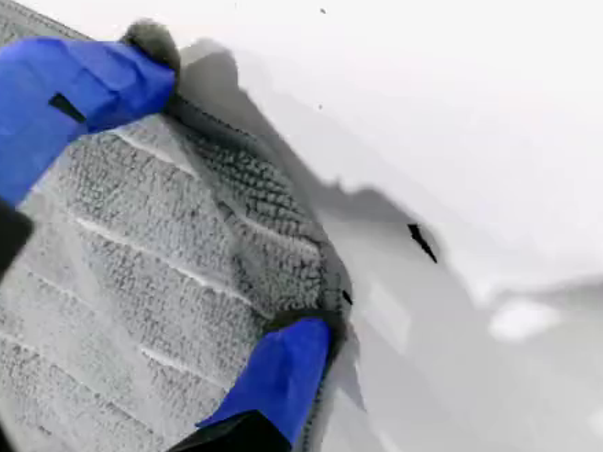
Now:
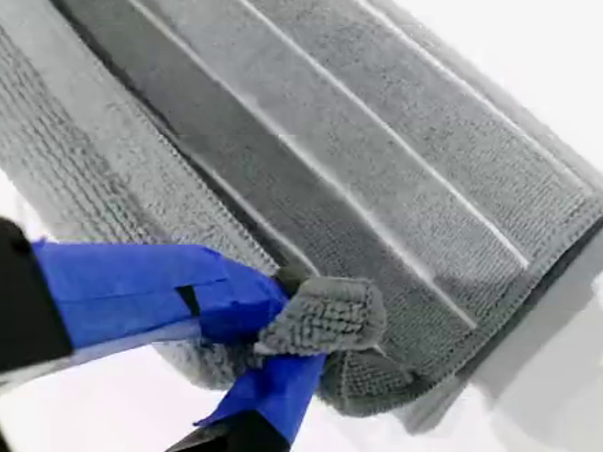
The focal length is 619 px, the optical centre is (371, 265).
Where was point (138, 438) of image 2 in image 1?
out of view
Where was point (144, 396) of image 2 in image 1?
out of view
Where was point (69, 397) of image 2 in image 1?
out of view
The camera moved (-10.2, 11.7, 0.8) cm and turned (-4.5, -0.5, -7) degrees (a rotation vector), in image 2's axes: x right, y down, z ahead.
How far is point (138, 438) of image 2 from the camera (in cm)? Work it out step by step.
Match in image 1: out of view, so can't triangulate
Estimated depth ~ 33.8 cm
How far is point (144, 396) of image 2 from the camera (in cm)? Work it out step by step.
Match in image 1: out of view, so can't triangulate
Estimated depth ~ 32.8 cm
